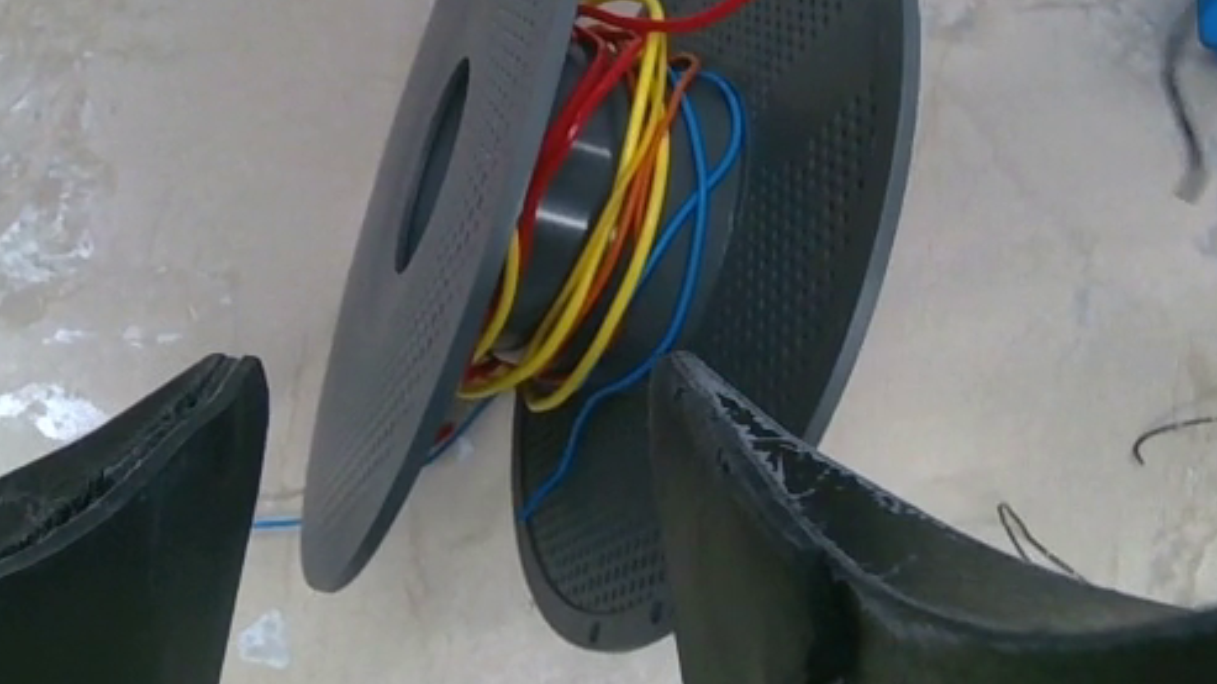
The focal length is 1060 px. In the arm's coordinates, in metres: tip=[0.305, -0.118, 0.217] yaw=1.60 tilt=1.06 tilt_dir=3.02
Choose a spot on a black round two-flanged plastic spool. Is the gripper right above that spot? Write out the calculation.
Black round two-flanged plastic spool: pixel (482, 85)
Going straight down, the gripper lands at: (420, 385)
Offset right in the picture ≈ 0.012 m
Offset up in the picture ≈ 0.054 m
Picture right, in the arm's axes = (cos(yaw), sin(yaw)) = (cos(1.60), sin(1.60)) = (-0.029, 1.000)
Picture up, in the arm's axes = (-sin(yaw), cos(yaw)) = (-1.000, -0.029)
Move = offset right * picture right + offset up * picture up = 0.012 * (-0.029, 1.000) + 0.054 * (-1.000, -0.029) = (-0.054, 0.010) m
New position = tip + move = (0.305, -0.118) + (-0.054, 0.010) = (0.251, -0.108) m
Distance to move = sqrt((-0.054)^2 + 0.010^2) = 0.055 m
Lined up (within 0.02 m)? 0.055 >= 0.02, so no
